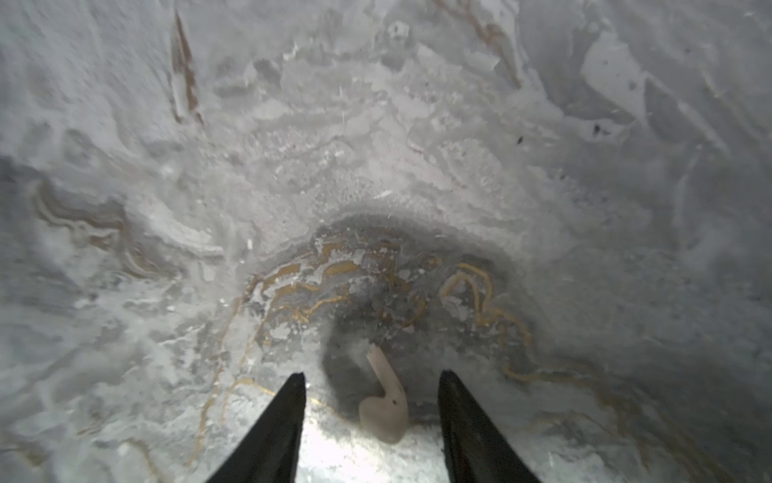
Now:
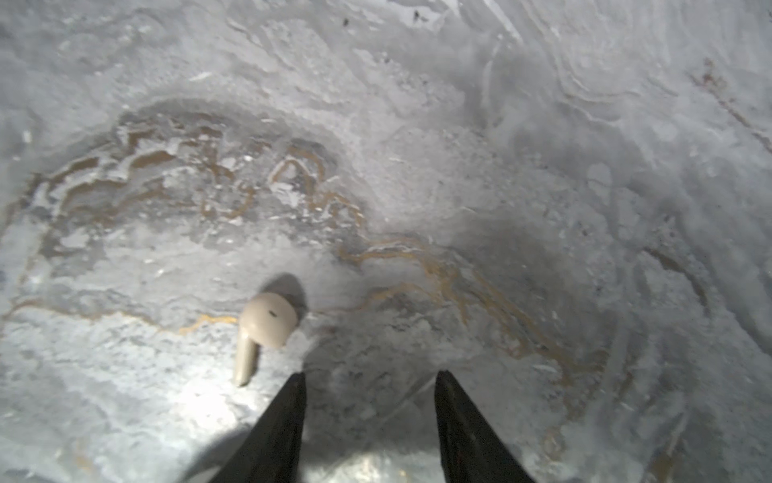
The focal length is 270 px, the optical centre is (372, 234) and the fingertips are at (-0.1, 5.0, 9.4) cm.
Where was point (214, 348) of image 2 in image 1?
[384, 444]
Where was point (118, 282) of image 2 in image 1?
[310, 372]
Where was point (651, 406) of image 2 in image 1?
out of view
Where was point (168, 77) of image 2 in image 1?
[356, 195]
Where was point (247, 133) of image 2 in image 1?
[422, 247]
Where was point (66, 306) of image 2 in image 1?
[271, 387]
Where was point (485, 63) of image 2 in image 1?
[678, 178]
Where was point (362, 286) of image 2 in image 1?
[528, 408]
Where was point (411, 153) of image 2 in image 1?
[587, 273]
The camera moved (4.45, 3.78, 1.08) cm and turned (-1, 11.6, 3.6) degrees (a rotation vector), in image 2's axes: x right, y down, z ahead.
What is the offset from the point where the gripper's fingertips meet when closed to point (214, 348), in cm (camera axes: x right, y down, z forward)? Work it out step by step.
Match in image 1: (384, 444)
Lens distortion: small
Corrected for the turn = (384, 444) rotated by (1, -11.6, -3.6) degrees = (342, 438)
Shift in x = 342 - 214 = 128 px
Pixels from centre = 342 - 372 = -30 px
Depth = (focal length * move right - pixels from centre * move ahead) / shift = (270 * 4.45 - (-30) * 1.08) / 128 = (1201.5 - (-32.4)) / 128 = 1233.9 / 128 = 9.6 cm
Right of the camera ~ -5.6 cm
Down from the camera ~ 3.8 cm
Offset = (right, down, depth) - fingertips = (-5.6, 3.8, 9.6) - (-0.1, 5.0, 9.4) = (-5.5, -1.2, 0.2) cm
Would closing now pinch that exact spot? no
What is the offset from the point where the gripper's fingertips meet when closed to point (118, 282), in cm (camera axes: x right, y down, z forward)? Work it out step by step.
Match in image 1: (310, 372)
Lens distortion: small
Corrected for the turn = (310, 372) rotated by (1, -11.6, -3.6) degrees = (259, 381)
Shift in x = 259 - 118 = 141 px
Pixels from centre = 259 - 372 = -113 px
Depth = (focal length * move right - pixels from centre * move ahead) / shift = (270 * 4.45 - (-113) * 1.08) / 141 = (1201.5 - (-122.04)) / 141 = 1323.54 / 141 = 9.4 cm
Right of the camera = (x - centre x) * depth / focal length = (118 - 372) * 9.4 / 270 = -8.8 cm
Down from the camera = (y - centre y) * depth / focal length = (282 - 234) * 9.4 / 270 = 1.7 cm
Offset = (right, down, depth) - fingertips = (-8.8, 1.7, 9.4) - (-0.1, 5.0, 9.4) = (-8.7, -3.3, 0.0) cm
Would closing now pinch that exact spot? no
